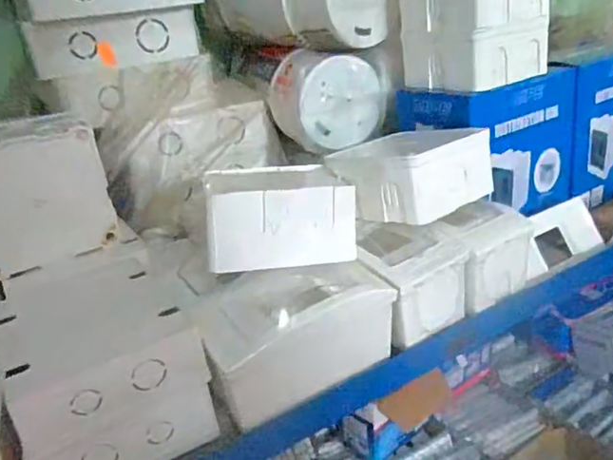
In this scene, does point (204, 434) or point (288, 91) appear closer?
point (204, 434)

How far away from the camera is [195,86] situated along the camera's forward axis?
58.9cm

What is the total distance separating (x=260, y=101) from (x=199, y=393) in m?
0.36

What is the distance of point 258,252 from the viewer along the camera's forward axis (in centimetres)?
36.4

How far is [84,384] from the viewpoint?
308 millimetres

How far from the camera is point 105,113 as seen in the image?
554 millimetres

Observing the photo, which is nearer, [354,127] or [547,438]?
[354,127]

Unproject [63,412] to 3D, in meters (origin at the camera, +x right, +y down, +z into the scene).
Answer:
(-0.132, 0.100, 0.307)

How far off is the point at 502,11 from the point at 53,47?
405mm

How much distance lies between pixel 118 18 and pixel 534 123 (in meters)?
0.41

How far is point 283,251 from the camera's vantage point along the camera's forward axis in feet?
1.20

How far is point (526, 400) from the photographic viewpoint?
37.54 inches

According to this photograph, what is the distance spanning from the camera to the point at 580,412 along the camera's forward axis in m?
0.93

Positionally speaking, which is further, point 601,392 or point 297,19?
point 601,392

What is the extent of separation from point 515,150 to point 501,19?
0.390 feet

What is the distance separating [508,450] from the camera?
87.8 centimetres

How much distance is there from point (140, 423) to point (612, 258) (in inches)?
40.01

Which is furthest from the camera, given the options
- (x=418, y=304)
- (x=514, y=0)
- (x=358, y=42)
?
(x=358, y=42)

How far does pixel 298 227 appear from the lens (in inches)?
14.29

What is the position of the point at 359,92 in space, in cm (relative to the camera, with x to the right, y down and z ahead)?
(5.4, -13.9, 55.8)

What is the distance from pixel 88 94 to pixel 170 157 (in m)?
0.10

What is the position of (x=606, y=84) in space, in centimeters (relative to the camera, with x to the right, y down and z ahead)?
(31.4, -15.2, 56.0)

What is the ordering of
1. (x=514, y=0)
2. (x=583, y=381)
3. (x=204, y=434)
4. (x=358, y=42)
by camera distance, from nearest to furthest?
(x=204, y=434) < (x=514, y=0) < (x=358, y=42) < (x=583, y=381)
